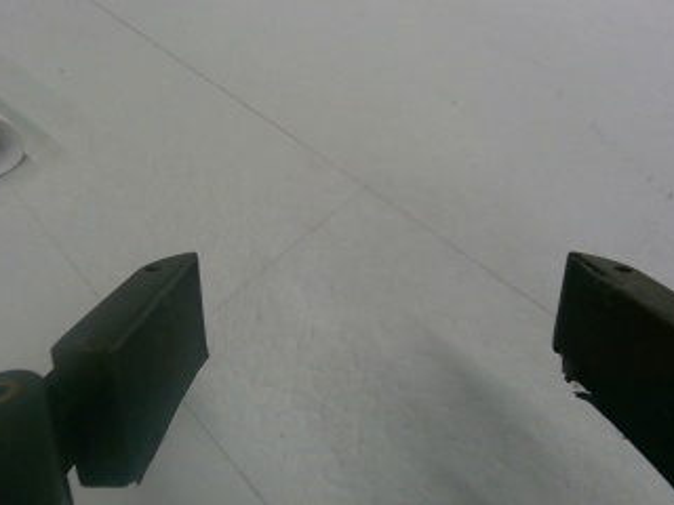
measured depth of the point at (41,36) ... 23 cm
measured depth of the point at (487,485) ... 11 cm
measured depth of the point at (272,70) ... 21 cm
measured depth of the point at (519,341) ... 14 cm
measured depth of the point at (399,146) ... 18 cm
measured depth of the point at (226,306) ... 14 cm
